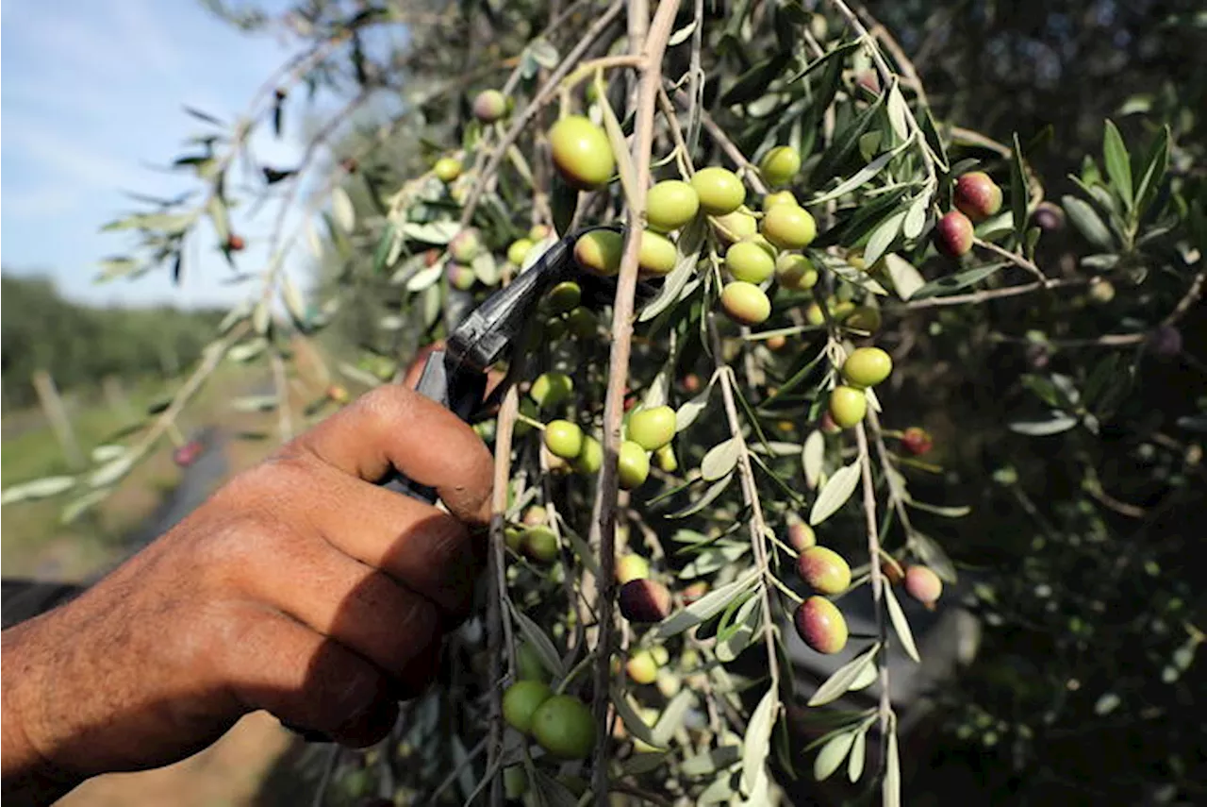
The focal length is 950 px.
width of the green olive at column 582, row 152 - 1.6 cm.
